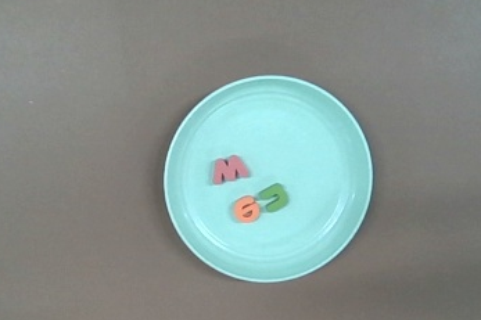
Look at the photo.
Q: How wide is the pale mint-green round plate @ (x=294, y=139), so I know how far to open the claw? In centimeters, please. Just the number.
A: 19.8
Q: How far does the pale mint-green round plate @ (x=294, y=139) lie from the point of view of this shot? In centimeters, please. Just the number.
A: 52.0
